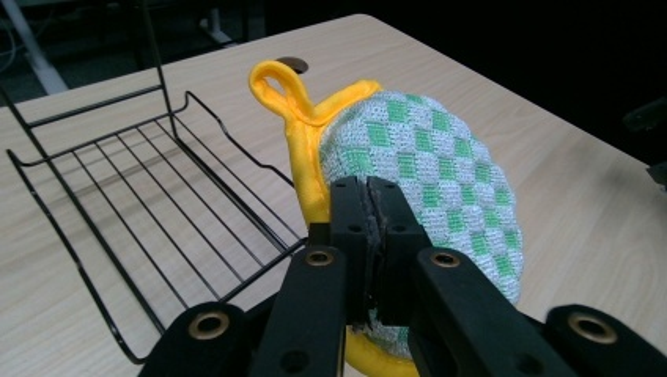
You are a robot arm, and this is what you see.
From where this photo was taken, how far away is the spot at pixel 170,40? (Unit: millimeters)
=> Approximately 1732 millimeters.
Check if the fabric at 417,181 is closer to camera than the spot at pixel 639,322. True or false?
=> True.
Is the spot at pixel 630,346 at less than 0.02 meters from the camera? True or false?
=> False.
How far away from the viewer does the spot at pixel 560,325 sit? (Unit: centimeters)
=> Approximately 5.7 centimeters.
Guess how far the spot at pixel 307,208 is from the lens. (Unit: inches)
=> Approximately 4.7 inches.
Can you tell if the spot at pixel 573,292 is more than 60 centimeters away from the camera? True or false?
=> False.
